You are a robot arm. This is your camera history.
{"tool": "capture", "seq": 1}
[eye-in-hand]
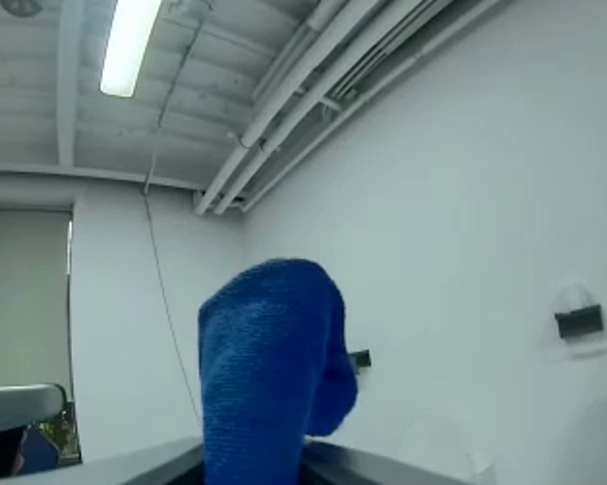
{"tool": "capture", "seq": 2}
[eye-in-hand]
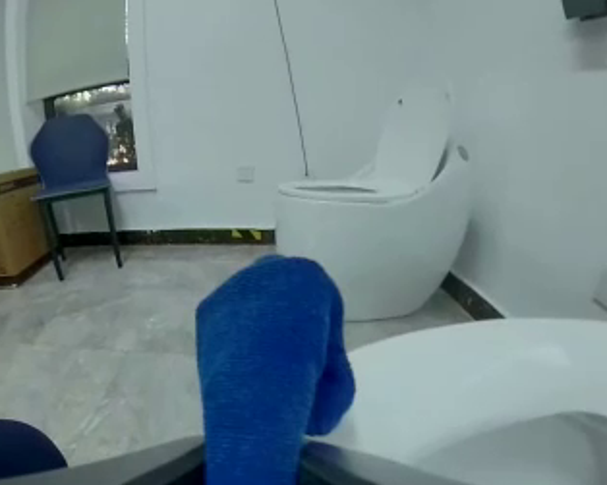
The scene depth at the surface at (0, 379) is 0.5 meters.
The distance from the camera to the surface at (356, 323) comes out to 1.0 meters.
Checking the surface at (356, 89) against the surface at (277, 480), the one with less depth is the surface at (277, 480).
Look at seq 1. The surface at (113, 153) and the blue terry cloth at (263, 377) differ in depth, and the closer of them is the blue terry cloth at (263, 377).
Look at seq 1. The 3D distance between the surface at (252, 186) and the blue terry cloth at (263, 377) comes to 2.8 meters.
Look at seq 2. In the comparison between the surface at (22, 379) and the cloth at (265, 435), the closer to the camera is the cloth at (265, 435).
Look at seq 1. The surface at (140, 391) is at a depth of 1.7 meters.
